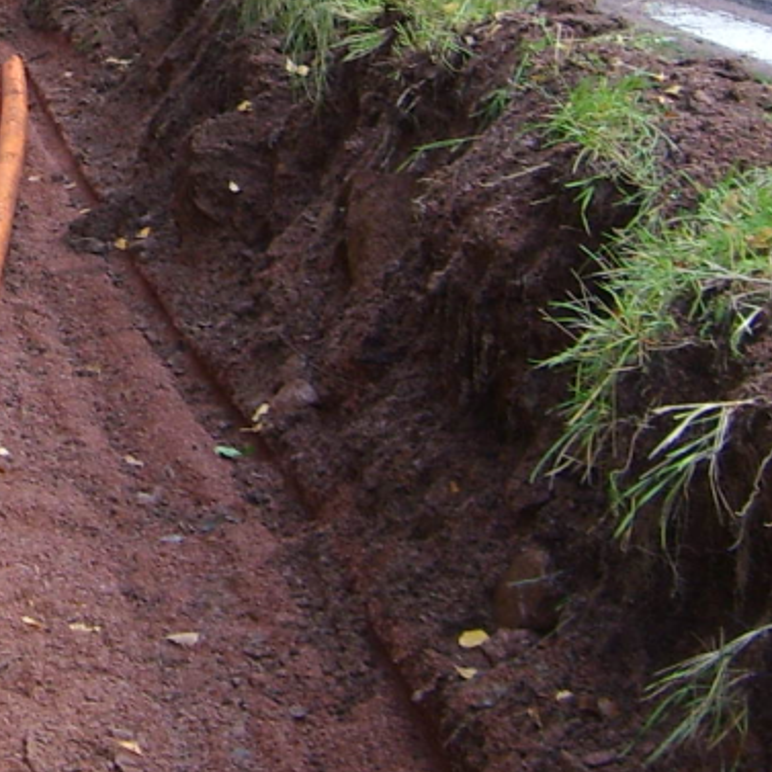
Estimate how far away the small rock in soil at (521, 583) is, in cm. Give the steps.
Edges: (526, 546), (526, 630)
Real size ≈ 14.2 cm
Size in the image = 630 - 546 = 84 px
Focal length ≈ 1690 px
Distance = focal length * real size / size in the image = 1690 * 14.2 / 84 = 285.7 cm
